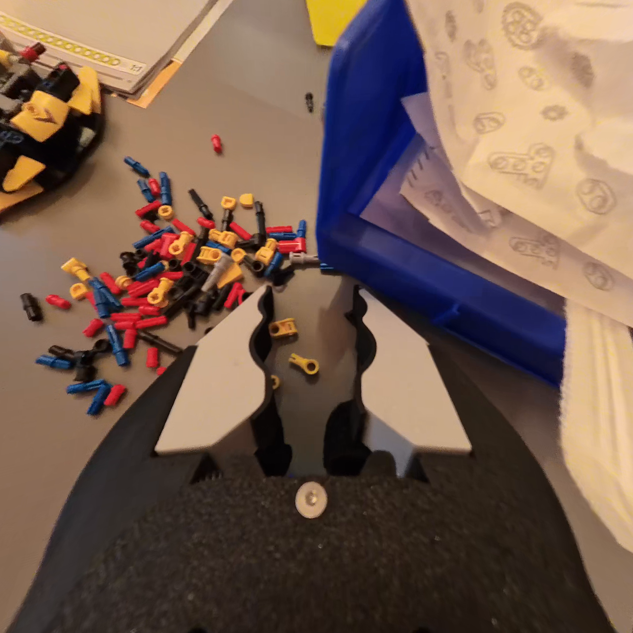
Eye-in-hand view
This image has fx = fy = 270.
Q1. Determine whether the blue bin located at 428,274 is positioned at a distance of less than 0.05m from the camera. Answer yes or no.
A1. no

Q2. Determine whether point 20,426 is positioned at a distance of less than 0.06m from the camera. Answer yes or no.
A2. no

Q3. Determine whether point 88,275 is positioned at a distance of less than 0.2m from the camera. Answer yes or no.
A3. yes

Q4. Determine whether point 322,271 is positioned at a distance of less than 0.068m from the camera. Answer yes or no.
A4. no

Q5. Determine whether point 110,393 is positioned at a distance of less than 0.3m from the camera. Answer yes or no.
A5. yes

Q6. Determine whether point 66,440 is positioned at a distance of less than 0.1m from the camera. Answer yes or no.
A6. no

